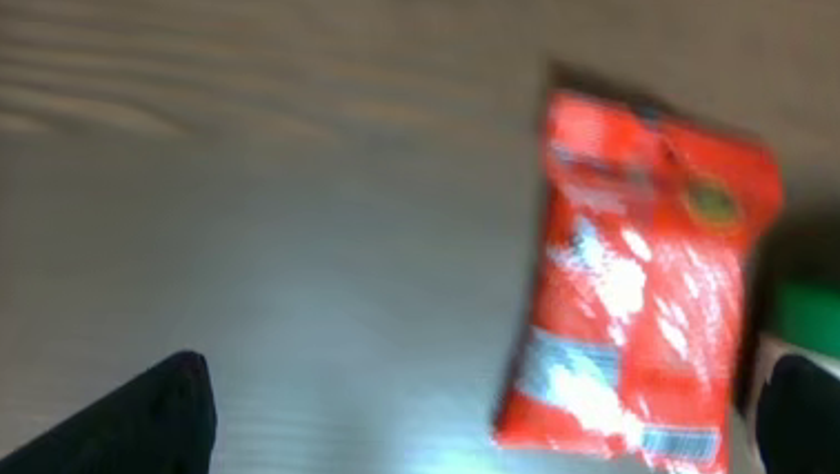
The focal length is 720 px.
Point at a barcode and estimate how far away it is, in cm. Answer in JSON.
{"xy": [690, 446], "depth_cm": 32.6}
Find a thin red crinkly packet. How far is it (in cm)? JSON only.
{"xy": [665, 190], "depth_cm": 32.3}
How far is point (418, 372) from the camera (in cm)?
34.3
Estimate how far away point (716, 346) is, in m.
0.322
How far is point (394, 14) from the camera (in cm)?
33.7
